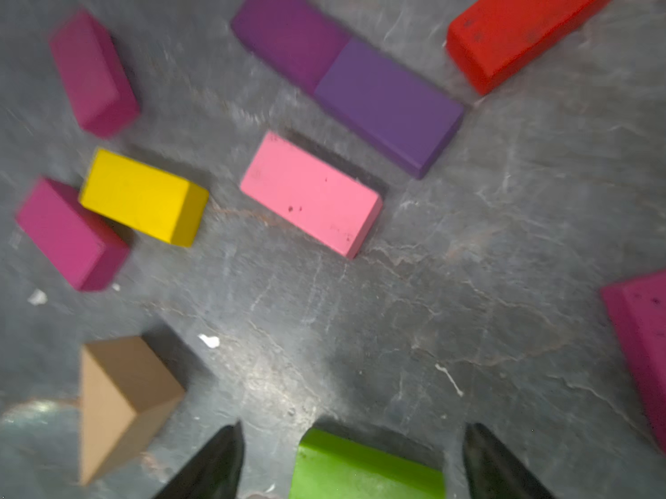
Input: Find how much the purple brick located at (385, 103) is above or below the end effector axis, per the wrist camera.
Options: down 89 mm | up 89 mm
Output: up 89 mm
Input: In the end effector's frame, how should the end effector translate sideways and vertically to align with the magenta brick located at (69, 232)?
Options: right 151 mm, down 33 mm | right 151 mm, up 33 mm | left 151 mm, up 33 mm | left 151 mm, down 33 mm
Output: left 151 mm, up 33 mm
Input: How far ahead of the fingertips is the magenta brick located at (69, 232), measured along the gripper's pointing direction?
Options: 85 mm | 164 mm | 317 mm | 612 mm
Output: 85 mm
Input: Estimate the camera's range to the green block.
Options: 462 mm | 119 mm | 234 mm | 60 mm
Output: 119 mm
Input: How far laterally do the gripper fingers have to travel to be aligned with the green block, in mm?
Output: right 2 mm
